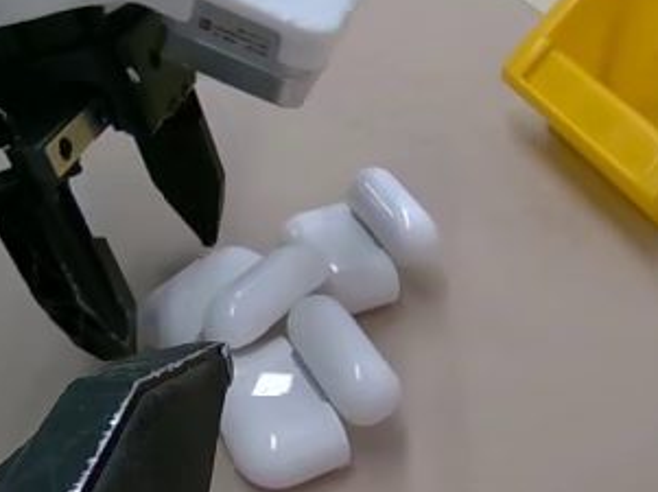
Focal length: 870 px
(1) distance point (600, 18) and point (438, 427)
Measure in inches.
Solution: About 9.0 inches.
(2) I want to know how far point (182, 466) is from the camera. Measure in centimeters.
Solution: About 8.3 centimeters.
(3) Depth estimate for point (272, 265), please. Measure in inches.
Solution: About 11.4 inches.
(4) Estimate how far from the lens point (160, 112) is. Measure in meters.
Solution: About 0.270 meters.
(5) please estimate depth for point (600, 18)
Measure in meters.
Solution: About 0.399 meters.
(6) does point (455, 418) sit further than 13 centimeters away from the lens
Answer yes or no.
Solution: Yes.
